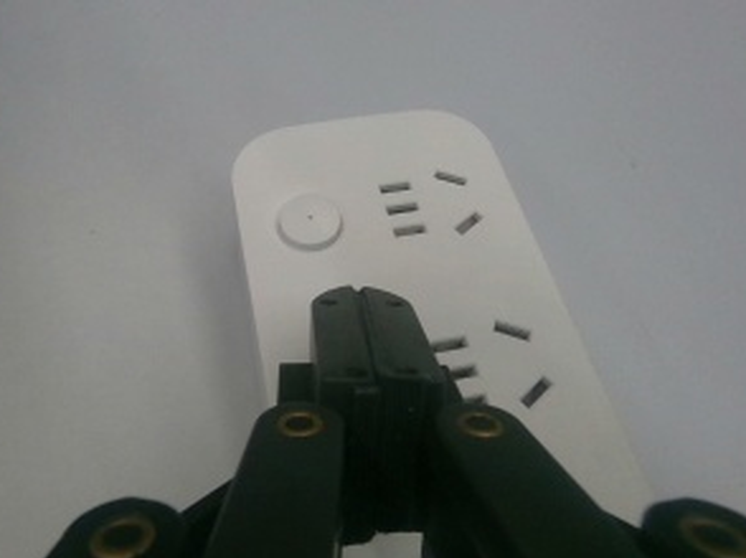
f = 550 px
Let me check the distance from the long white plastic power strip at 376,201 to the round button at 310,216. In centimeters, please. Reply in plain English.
A straight line from the long white plastic power strip at 376,201 to the round button at 310,216 would be 1.7 cm long.
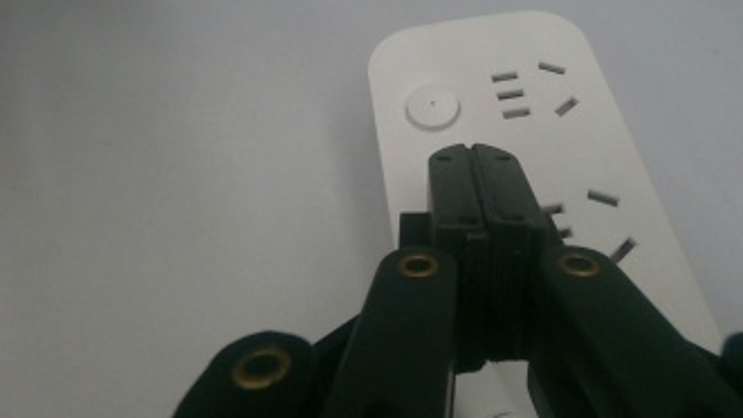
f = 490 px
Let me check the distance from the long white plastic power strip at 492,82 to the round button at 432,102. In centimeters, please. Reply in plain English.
A straight line from the long white plastic power strip at 492,82 to the round button at 432,102 would be 2.0 cm long.
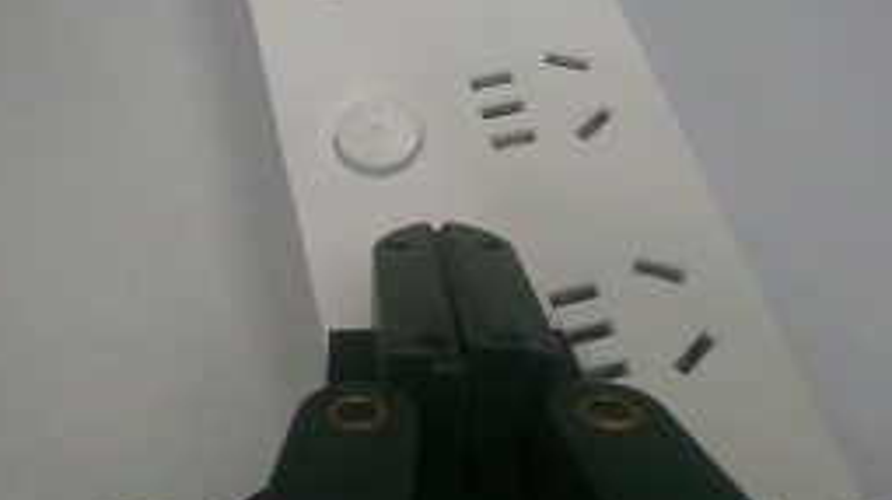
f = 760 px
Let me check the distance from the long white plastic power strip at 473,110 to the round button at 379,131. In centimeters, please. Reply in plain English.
A straight line from the long white plastic power strip at 473,110 to the round button at 379,131 would be 1.7 cm long.
